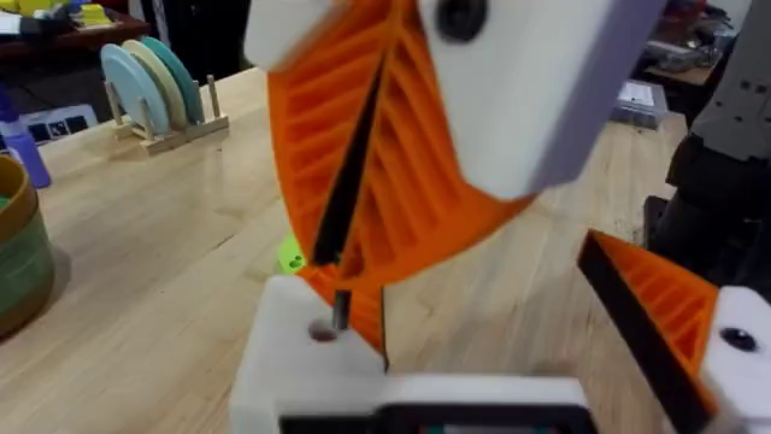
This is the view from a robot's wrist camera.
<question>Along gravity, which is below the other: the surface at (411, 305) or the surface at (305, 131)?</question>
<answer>the surface at (411, 305)</answer>
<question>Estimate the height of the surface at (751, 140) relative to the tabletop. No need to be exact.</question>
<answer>6 inches</answer>
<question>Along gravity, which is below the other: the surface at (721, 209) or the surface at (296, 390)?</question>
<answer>the surface at (721, 209)</answer>
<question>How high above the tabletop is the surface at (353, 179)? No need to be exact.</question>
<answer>9 inches</answer>
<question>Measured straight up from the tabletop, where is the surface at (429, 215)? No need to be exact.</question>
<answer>9 inches</answer>
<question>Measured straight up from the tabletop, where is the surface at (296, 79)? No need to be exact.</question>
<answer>10 inches</answer>
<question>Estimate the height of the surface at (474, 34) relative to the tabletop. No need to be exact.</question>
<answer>11 inches</answer>
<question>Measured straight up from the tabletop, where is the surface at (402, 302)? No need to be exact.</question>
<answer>0 inches</answer>
